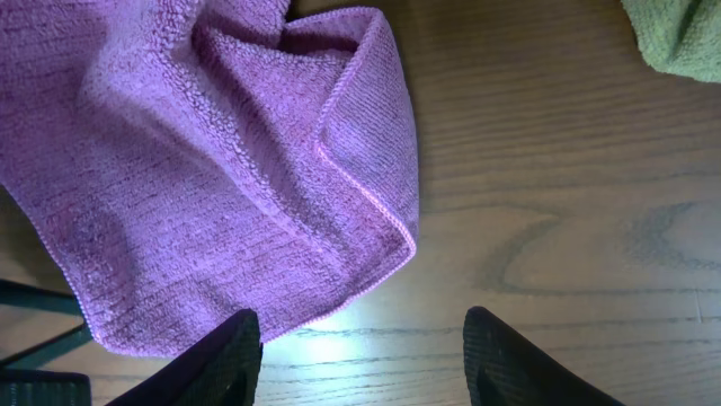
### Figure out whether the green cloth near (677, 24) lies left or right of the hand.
The answer is right.

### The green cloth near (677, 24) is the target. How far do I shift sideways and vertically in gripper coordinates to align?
It's 15.4 cm right and 7.6 cm up in the gripper's frame.

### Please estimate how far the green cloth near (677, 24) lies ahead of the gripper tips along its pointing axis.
Looks like 12.4 cm.

